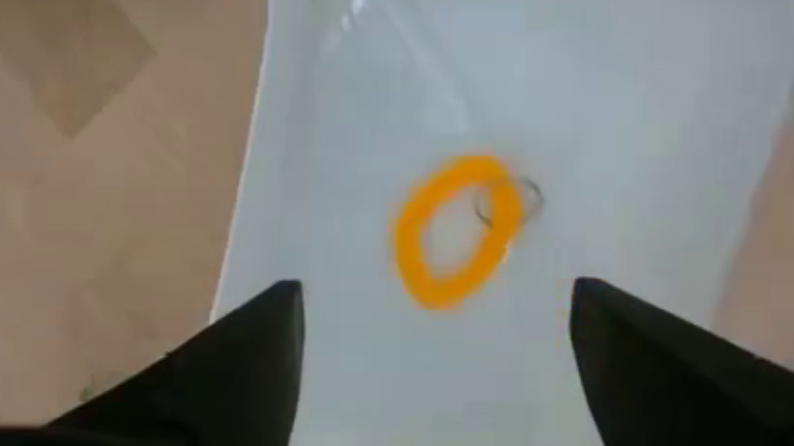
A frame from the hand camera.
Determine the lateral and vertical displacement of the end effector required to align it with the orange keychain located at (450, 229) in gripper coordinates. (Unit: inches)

Move 0.7 in to the right and 1.5 in down.

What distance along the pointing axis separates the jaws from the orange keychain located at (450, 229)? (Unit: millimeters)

119 mm forward.

